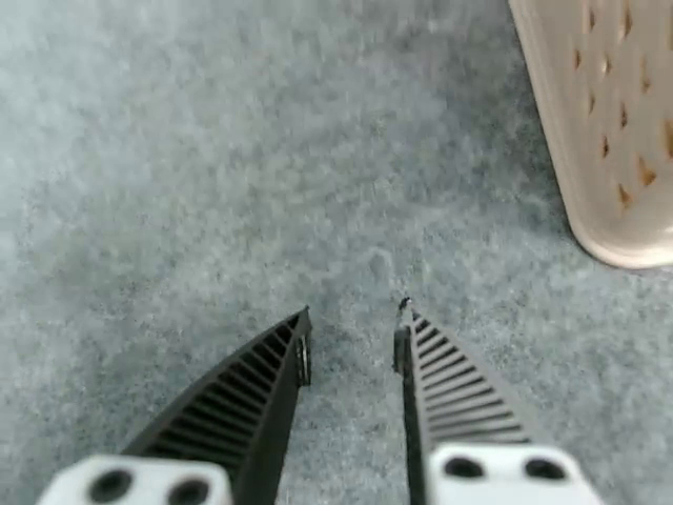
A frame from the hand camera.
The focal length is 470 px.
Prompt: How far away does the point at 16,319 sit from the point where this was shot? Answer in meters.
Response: 0.200 m.

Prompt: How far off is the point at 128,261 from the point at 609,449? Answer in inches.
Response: 7.2 in.

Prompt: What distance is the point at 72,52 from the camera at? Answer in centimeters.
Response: 24.0 cm.

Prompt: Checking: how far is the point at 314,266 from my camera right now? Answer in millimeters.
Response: 177 mm.

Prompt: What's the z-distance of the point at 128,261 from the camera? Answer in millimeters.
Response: 196 mm.

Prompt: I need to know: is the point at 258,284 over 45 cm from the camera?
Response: No.

